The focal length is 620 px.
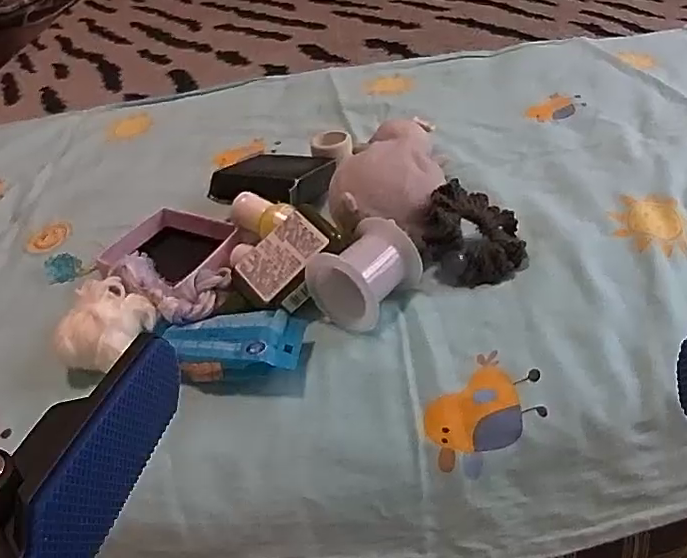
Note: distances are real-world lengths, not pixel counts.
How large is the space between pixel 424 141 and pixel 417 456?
21.4 cm

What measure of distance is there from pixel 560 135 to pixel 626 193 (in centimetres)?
10.6

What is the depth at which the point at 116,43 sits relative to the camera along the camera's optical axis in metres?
0.971

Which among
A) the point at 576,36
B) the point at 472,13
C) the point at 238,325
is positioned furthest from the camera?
the point at 472,13

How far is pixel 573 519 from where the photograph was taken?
0.849 ft

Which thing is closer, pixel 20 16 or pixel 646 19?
pixel 646 19

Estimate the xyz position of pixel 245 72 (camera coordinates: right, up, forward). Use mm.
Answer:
(-122, 244, 710)

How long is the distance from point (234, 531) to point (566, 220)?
267mm

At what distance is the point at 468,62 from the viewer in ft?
2.087

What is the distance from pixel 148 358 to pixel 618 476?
0.772 feet

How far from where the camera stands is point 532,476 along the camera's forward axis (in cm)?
26.4

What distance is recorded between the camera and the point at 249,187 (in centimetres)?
42.4

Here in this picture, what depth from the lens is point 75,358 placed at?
322mm

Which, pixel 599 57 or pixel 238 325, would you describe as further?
pixel 599 57

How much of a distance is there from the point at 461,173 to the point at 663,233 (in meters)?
0.160

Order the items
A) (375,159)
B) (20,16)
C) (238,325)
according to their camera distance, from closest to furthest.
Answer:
1. (238,325)
2. (375,159)
3. (20,16)

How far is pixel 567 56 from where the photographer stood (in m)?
0.615

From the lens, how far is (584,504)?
259 millimetres

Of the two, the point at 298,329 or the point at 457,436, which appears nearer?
the point at 457,436

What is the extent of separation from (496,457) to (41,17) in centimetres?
173.6

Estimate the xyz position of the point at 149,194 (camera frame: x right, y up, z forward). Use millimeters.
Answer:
(-165, 66, 501)

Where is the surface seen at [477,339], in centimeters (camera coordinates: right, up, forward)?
(6.8, -3.2, 31.1)

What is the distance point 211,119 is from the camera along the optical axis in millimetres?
611
